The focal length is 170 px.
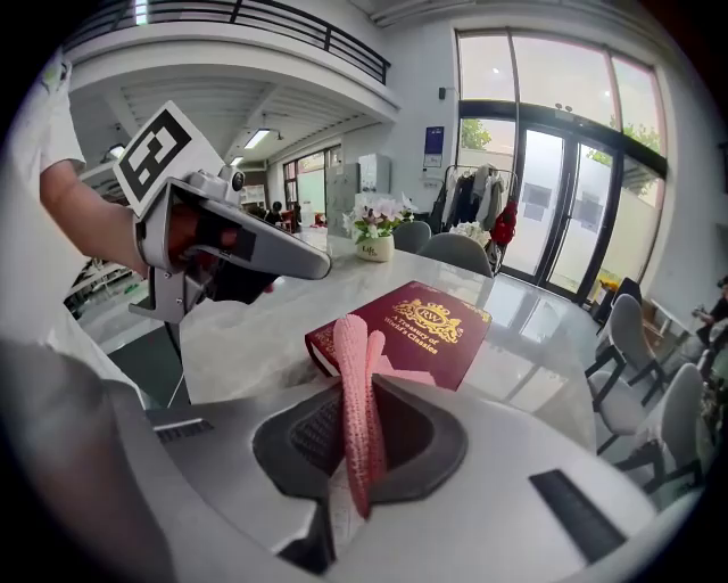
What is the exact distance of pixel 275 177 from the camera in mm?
4618

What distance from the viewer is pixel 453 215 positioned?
2241mm

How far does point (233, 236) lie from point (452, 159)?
3.190m

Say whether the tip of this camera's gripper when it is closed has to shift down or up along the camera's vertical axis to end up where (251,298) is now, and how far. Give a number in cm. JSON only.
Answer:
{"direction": "up", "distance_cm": 4.5}

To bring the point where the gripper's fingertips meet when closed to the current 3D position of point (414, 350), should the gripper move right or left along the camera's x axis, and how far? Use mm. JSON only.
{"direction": "right", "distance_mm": 58}

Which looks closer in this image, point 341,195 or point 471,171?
point 471,171

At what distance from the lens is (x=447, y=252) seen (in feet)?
2.369

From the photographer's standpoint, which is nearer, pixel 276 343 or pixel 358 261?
pixel 276 343

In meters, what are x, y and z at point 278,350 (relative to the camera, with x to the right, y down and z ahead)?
(-0.124, 0.084, 0.217)

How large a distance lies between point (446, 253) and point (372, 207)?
45.1 centimetres

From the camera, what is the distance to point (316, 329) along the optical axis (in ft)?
0.643

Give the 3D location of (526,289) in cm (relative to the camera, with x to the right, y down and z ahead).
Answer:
(241.7, -0.6, 205.5)

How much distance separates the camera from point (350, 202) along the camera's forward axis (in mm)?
3146

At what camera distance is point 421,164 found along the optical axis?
94.48 inches

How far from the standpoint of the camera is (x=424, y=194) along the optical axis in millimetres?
2582

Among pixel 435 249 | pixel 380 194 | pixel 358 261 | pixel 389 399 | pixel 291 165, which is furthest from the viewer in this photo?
pixel 291 165

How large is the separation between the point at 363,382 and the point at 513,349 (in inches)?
11.21

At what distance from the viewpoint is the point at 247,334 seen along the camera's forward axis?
236mm

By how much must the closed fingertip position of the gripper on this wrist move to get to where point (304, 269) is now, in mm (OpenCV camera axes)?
(-41, -69, 21)

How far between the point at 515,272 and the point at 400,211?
2.941 m

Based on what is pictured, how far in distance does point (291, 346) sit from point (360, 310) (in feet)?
0.363

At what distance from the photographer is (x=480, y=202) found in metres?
1.944

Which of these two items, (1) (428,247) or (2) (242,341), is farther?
(1) (428,247)

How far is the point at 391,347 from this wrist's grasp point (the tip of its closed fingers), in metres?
0.081

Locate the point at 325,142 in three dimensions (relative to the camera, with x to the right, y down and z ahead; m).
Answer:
(-1.012, -3.623, 3.393)

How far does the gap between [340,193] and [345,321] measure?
3.735 m

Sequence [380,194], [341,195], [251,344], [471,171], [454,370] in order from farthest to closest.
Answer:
[341,195], [380,194], [471,171], [251,344], [454,370]
